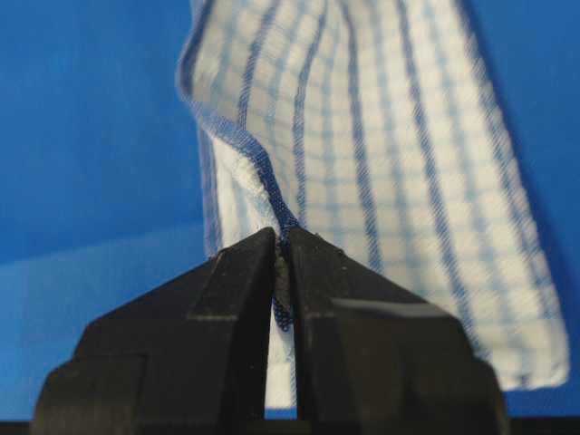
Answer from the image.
How much distance separates the camera from the spot at pixel column 318, row 171? A rough figure will do. 24 cm
farther from camera: the spot at pixel column 493, row 100 or the spot at pixel column 556, row 352? the spot at pixel column 493, row 100
How far away from the viewer does the spot at pixel column 573, row 36 sit? A rough figure will do. 25 cm
What's the z-distance of the spot at pixel column 27, row 80 from the camera? A rough figure will do. 31 cm
Between the spot at pixel column 27, row 80 and the spot at pixel column 573, row 36, how far is it? A rough figure will do. 26 cm
